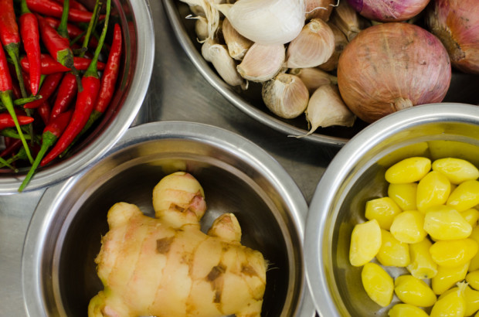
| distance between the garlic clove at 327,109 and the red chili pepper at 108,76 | 0.13 m. |
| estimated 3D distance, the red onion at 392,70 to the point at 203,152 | 0.12 m. |
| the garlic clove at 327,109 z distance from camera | 0.36 m. |
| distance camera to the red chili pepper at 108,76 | 0.36 m. |
